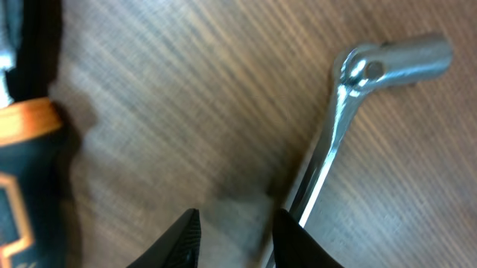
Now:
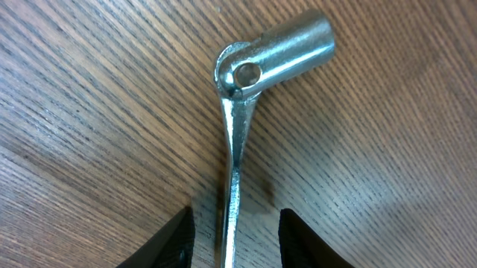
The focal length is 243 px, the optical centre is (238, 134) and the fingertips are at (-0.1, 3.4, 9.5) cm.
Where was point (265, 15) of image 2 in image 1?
[380, 25]
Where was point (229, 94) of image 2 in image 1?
[351, 85]
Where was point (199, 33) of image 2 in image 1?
[324, 39]
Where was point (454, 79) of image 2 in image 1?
out of view
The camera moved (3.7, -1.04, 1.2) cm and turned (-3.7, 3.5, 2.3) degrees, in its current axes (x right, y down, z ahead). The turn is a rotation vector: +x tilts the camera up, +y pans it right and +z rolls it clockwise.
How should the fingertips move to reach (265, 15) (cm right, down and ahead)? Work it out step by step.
Match in image 1: (380, 25)
Lens distortion: small
Corrected for the turn = (380, 25) rotated by (3.7, -3.5, -2.3) degrees = (360, 4)
Parallax in x = 360 − 265 = 95 px
Pixels from centre = 360 − 238 = 122 px
Depth = (focal length × move right − pixels from centre × move ahead) ÷ parallax = (243 × 3.7 − 122 × 1.2) ÷ 95 = (899.1 − 146.4) ÷ 95 = 752.7 ÷ 95 = 7.9 cm
Right of the camera = (x − centre x) × depth ÷ focal length = (265 − 238) × 7.9 ÷ 243 = 0.9 cm
Down from the camera = (y − centre y) × depth ÷ focal length = (15 − 134) × 7.9 ÷ 243 = -3.9 cm
From the fingertips = (right, down, depth) − fingertips = (0.9, -3.9, 7.9) − (-0.1, 3.4, 9.5) = (1.0, -7.3, -1.6) cm
Between the fingers? no
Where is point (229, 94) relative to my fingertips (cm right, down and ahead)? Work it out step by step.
Match in image 1: (351, 85)
Lens distortion: small
Corrected for the turn = (351, 85) rotated by (3.7, -3.5, -2.3) degrees = (333, 66)
Parallax in x = 333 − 229 = 104 px
Pixels from centre = 333 − 238 = 95 px
Depth = (focal length × move right − pixels from centre × move ahead) ÷ parallax = (243 × 3.7 − 95 × 1.2) ÷ 104 = (899.1 − 114) ÷ 104 = 785.1 ÷ 104 = 7.5 cm
Right of the camera = (x − centre x) × depth ÷ focal length = (229 − 238) × 7.5 ÷ 243 = -0.3 cm
Down from the camera = (y − centre y) × depth ÷ focal length = (94 − 134) × 7.5 ÷ 243 = -1.2 cm
From the fingertips = (right, down, depth) − fingertips = (-0.3, -1.2, 7.5) − (-0.1, 3.4, 9.5) = (-0.2, -4.6, -2.0) cm
Between the fingers? no
